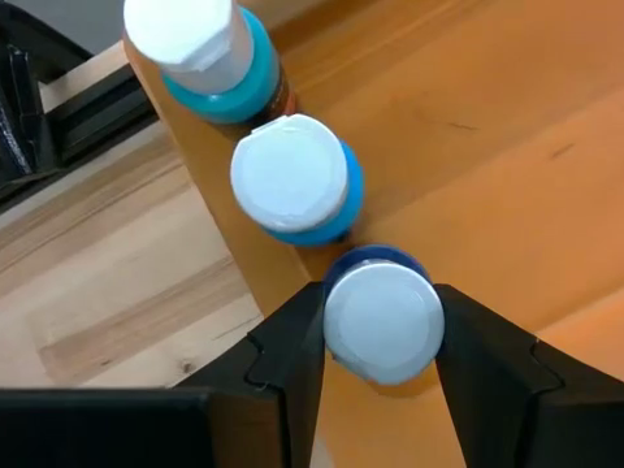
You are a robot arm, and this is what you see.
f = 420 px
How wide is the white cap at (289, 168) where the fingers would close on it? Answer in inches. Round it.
About 1 in.
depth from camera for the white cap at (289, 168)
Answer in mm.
About 90 mm.
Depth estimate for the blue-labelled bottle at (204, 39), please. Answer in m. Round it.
About 0.09 m.
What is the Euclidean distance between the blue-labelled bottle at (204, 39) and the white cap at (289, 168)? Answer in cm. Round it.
About 4 cm.
